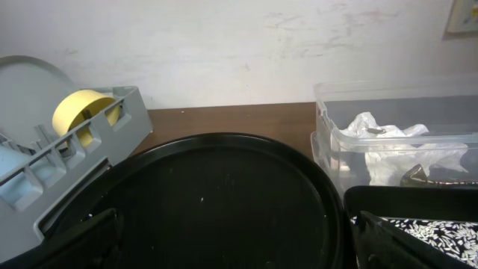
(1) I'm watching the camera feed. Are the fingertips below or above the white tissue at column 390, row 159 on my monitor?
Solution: below
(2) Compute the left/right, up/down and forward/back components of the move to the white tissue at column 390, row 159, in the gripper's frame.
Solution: right: 0.183 m, down: 0.076 m and forward: 0.178 m
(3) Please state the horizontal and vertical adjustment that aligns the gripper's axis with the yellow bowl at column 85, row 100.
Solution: left: 0.256 m and down: 0.045 m
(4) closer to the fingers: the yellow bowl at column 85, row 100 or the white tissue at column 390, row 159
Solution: the white tissue
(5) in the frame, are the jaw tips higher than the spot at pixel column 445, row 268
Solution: yes
